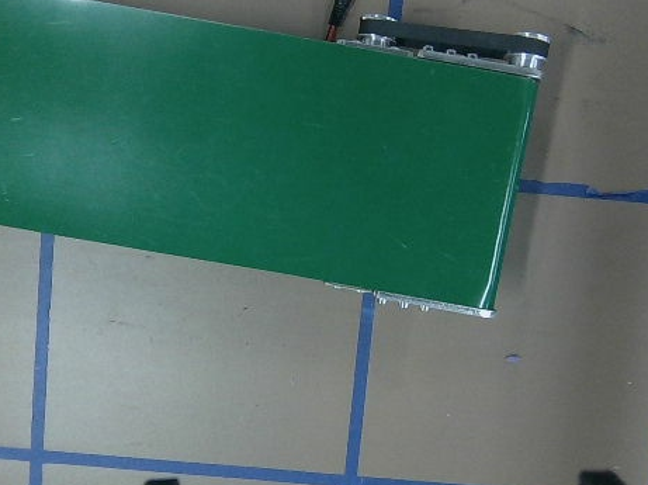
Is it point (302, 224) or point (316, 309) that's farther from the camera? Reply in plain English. Of point (302, 224) and point (316, 309), the one farther from the camera is point (316, 309).
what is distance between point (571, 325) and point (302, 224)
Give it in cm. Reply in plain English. The distance of point (571, 325) from point (302, 224) is about 23.0 centimetres.
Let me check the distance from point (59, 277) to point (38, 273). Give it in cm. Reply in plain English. The estimated distance from point (38, 273) to point (59, 277) is 1.6 centimetres.
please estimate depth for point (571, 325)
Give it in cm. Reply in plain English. From the viewpoint of this photo, point (571, 325) is 49.7 centimetres away.
